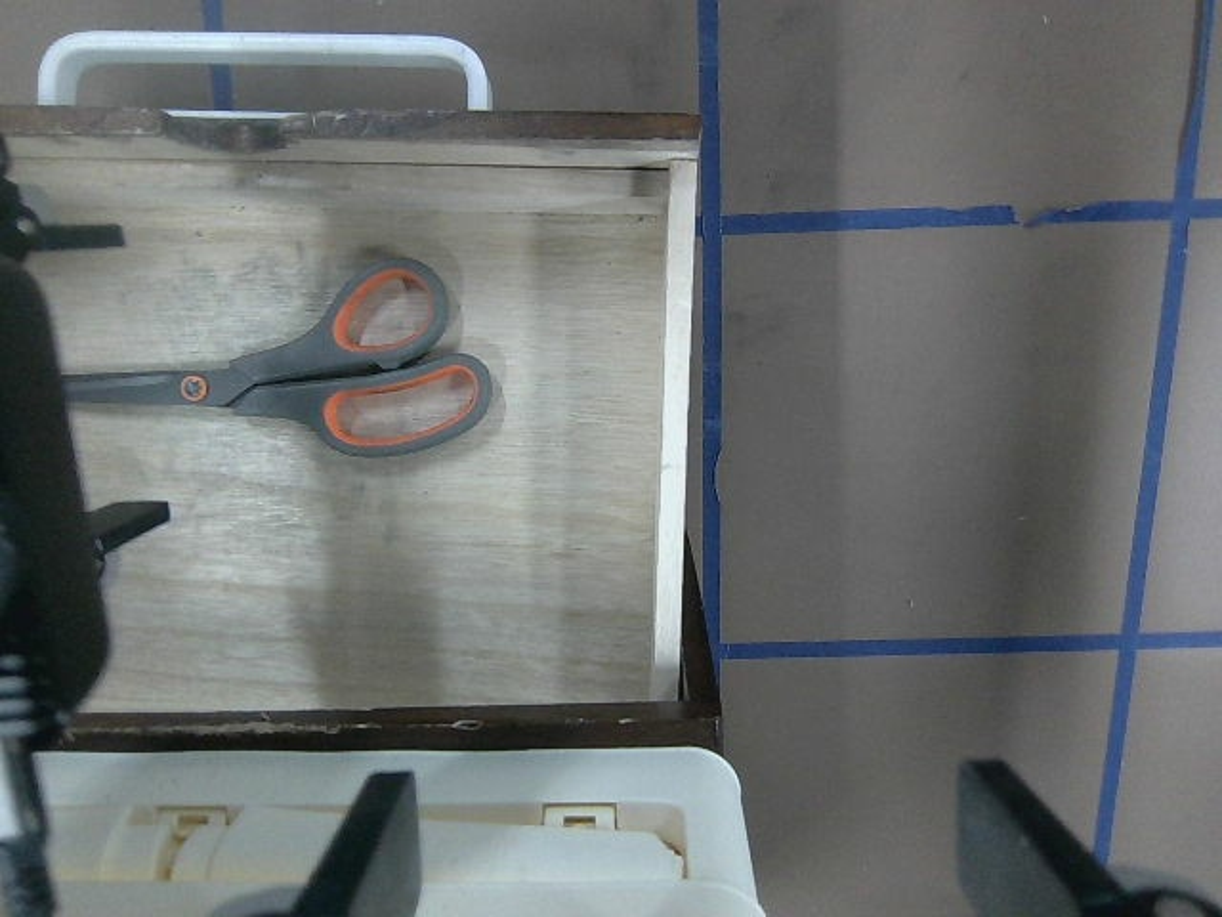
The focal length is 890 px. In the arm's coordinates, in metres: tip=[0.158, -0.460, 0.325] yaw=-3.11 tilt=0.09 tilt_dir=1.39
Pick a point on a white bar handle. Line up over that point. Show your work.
White bar handle: pixel (79, 52)
Going straight down, the gripper lands at: (659, 528)
Offset right in the image ≈ -0.208 m
Offset up in the image ≈ 0.179 m
Image right, in the arm's axes = (cos(yaw), sin(yaw)) = (cos(-3.11), sin(-3.11)) = (-1.000, -0.032)
Image up, in the arm's axes = (-sin(yaw), cos(yaw)) = (0.032, -1.000)
Move = offset right × image right + offset up × image up = -0.208 × (-1.000, -0.032) + 0.179 × (0.032, -1.000) = (0.214, -0.172) m
New position = tip + move = (0.158, -0.460) + (0.214, -0.172) = (0.372, -0.632) m
Length of the move = √(0.214² + (-0.172)²) = 0.275 m
Lined up already (within 0.02 m)? 0.275 ≥ 0.02, so no
